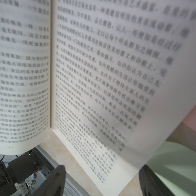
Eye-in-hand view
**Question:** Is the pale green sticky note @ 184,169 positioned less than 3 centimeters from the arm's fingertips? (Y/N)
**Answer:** N

